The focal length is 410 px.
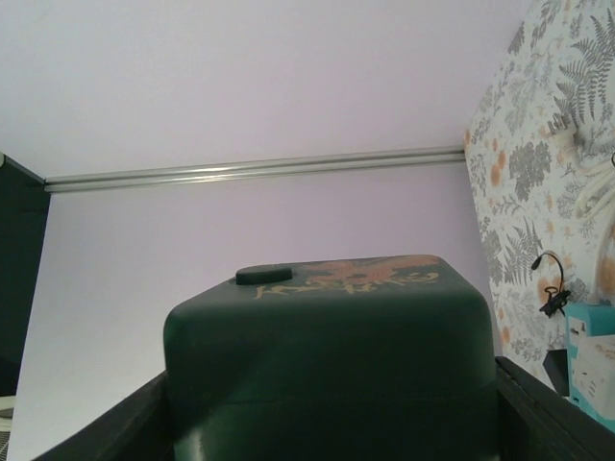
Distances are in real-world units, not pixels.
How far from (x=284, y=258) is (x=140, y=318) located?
1.051ft

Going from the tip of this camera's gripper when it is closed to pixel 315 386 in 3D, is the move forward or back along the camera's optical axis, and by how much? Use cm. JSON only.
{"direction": "back", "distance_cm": 2.4}

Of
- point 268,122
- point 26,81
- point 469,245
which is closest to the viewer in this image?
point 26,81

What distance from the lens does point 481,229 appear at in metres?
0.802

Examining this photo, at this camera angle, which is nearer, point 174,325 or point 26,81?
point 174,325

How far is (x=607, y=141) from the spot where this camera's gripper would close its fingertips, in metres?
0.466

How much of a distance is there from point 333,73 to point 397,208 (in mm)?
348

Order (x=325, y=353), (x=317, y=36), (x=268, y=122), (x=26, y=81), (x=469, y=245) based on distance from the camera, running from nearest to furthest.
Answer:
(x=325, y=353), (x=317, y=36), (x=26, y=81), (x=268, y=122), (x=469, y=245)

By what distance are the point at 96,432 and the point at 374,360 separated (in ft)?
0.145

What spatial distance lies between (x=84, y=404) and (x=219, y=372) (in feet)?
3.019

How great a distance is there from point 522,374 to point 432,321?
26 millimetres

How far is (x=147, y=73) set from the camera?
66.0 centimetres

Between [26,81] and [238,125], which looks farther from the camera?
[238,125]

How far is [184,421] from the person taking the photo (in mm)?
74

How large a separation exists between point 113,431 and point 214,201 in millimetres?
905

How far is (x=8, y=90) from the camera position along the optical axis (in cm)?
68.6

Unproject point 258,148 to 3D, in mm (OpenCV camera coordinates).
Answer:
(-101, -174, 887)

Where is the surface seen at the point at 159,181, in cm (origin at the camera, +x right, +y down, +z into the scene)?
(-33.4, -11.2, 95.9)

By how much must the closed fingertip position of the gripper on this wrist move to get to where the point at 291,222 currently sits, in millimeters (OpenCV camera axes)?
(-42, -53, 819)

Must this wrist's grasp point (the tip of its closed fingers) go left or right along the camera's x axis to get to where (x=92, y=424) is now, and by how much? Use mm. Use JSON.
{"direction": "left", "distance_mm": 42}

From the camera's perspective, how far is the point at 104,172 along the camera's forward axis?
0.954 metres

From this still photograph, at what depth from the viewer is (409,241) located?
2.876 ft

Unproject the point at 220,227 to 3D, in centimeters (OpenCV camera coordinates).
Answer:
(-19.0, -0.7, 92.4)

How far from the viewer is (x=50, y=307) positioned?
89.7 cm

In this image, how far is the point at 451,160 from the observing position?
92.4cm

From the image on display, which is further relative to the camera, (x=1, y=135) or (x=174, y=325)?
(x=1, y=135)

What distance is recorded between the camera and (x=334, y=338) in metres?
0.069
